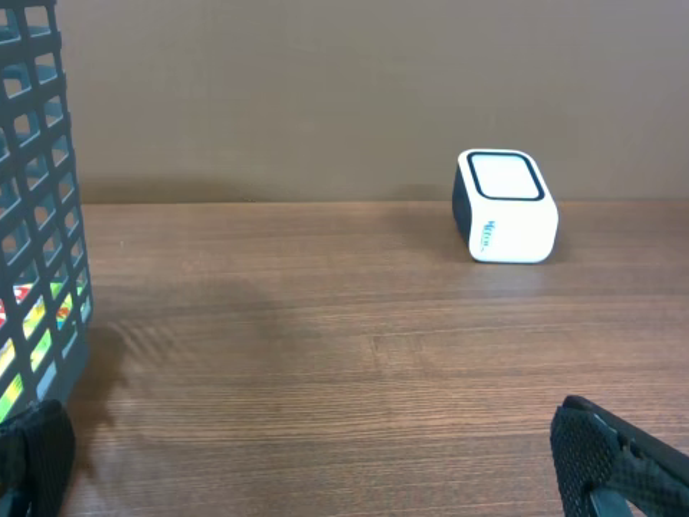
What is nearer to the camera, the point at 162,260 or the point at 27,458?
the point at 27,458

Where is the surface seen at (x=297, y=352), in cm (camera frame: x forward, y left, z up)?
(37.4, 3.8, -7.6)

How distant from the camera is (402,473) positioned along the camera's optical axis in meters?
0.285

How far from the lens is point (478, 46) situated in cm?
55.6

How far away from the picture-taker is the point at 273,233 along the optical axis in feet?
1.801

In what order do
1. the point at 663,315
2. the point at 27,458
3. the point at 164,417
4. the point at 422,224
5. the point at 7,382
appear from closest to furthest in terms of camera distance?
the point at 27,458
the point at 7,382
the point at 164,417
the point at 663,315
the point at 422,224

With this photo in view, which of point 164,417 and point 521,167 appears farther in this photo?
point 521,167

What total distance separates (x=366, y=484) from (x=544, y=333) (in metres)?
0.217

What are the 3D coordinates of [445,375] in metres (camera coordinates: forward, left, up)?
(0.361, -0.077, -0.089)

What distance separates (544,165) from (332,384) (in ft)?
1.528

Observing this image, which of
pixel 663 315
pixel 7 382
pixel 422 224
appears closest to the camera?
pixel 7 382

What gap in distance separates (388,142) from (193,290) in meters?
0.317

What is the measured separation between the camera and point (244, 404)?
1.063 ft

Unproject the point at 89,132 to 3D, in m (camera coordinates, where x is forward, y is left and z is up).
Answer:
(0.557, 0.316, 0.156)

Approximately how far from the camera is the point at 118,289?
0.435 meters

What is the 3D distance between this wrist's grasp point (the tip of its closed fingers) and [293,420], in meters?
0.235

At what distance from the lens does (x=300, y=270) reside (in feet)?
1.581

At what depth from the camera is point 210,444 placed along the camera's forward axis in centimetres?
29.4

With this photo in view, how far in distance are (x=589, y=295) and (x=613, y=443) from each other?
1.410ft

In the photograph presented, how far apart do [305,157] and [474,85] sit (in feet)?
0.742

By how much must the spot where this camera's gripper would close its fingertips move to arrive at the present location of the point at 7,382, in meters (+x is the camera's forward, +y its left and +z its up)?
(0.143, 0.174, -0.033)

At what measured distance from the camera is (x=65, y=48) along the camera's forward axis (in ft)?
1.653

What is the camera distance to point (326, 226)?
22.40 inches

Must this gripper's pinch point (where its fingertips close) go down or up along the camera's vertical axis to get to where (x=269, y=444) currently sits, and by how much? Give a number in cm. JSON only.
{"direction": "down", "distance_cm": 8.6}

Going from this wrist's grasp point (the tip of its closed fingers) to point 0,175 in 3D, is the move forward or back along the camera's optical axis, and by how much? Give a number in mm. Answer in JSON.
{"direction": "forward", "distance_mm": 122}

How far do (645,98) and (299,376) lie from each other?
572 millimetres

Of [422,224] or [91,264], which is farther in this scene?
[422,224]
